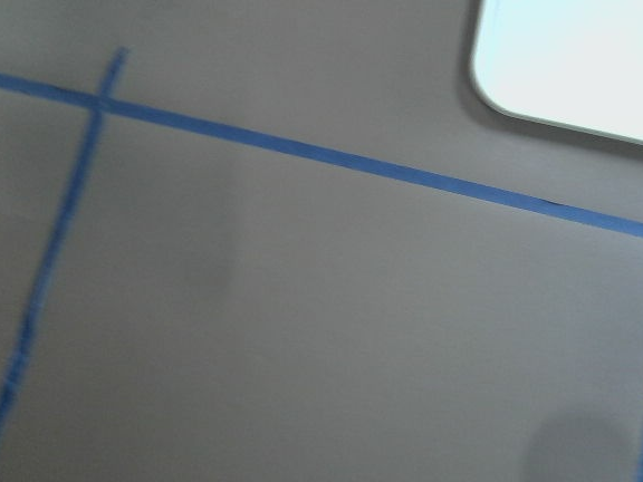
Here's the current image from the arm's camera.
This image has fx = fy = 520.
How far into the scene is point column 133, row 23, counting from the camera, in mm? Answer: Point column 133, row 23 sits about 344 millimeters away.
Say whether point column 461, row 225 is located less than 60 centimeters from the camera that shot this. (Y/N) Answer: Y
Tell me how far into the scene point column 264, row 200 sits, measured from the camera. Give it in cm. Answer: It's roughly 33.5 centimeters from the lens.
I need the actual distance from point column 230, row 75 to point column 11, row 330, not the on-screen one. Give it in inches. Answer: About 8.2 inches apart.
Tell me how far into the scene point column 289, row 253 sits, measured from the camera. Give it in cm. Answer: Close to 33.2 centimeters.
